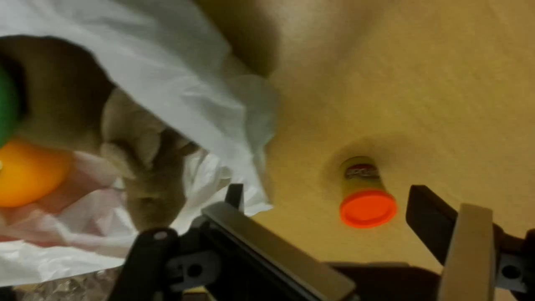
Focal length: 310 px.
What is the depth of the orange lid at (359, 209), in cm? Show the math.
Real size ≈ 4.9 cm
Opposite edges: (340, 209), (396, 209)
Size in the image = 396 - 340 = 56 px
Distance = focal length · real size / size in the image = 310 · 4.9 / 56 = 27.1 cm
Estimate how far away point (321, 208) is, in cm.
37.0
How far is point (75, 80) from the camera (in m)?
0.20
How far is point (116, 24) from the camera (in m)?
0.13
